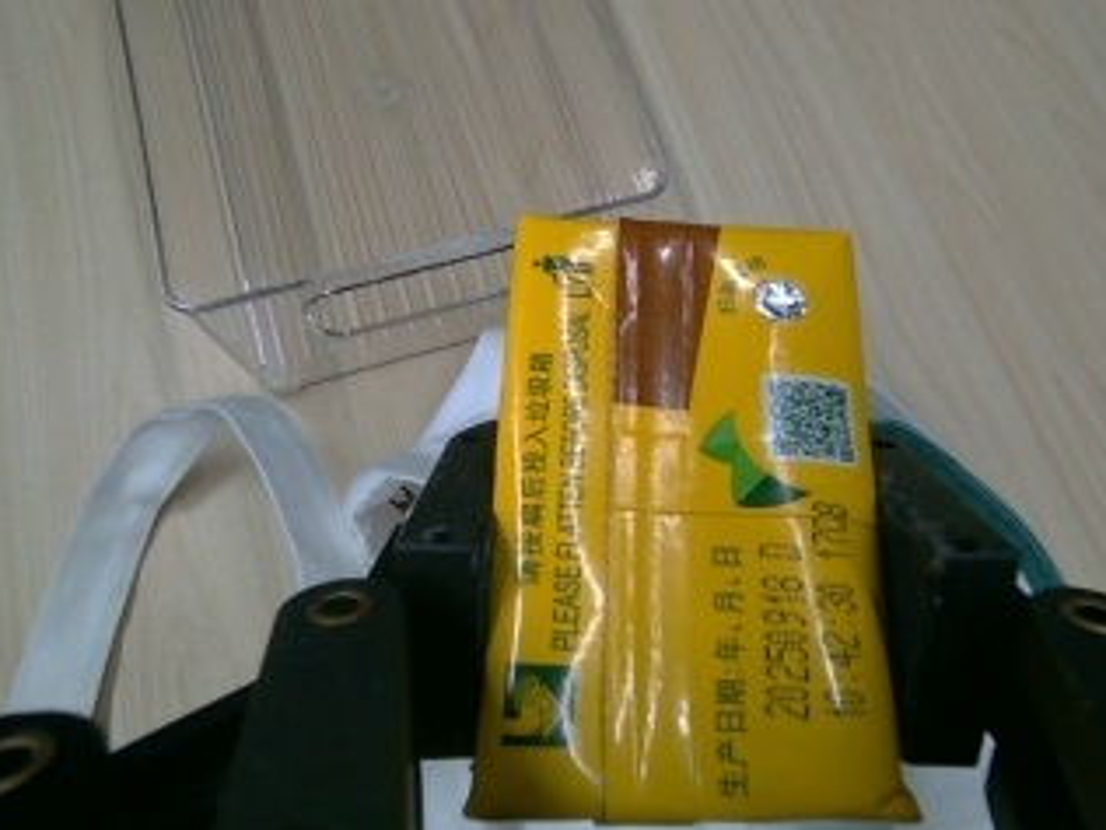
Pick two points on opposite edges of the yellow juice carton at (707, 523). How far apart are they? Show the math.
True size ~ 3.8 cm
Edge pixels: (500, 517), (874, 529)
Apparent size = sqrt((874 - 500)**2 + (529 - 517)**2) = 374 px
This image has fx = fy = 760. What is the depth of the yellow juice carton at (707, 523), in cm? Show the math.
Distance = focal length * true size / apparent size = 760 * 3.8 / 374 = 7.7 cm
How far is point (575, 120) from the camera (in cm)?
33.8
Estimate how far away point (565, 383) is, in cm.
8.0
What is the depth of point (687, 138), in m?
0.340
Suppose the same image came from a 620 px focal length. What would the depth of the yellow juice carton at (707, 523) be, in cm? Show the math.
Distance = focal length * true size / apparent size = 620 * 3.8 / 374 = 6.3 cm
